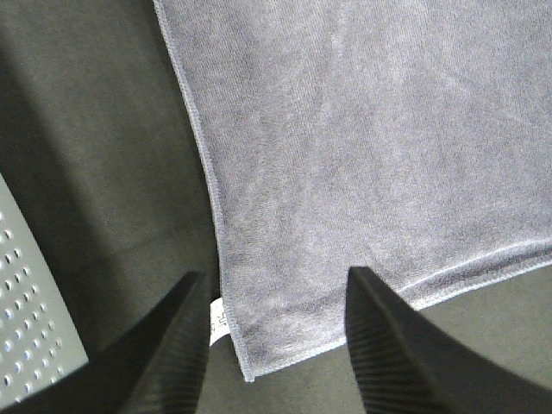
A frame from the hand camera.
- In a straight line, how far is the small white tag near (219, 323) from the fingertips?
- Approximately 15.8 cm
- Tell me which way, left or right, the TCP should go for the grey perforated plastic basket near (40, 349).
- Left
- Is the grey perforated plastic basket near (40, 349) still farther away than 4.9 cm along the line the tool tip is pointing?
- Yes
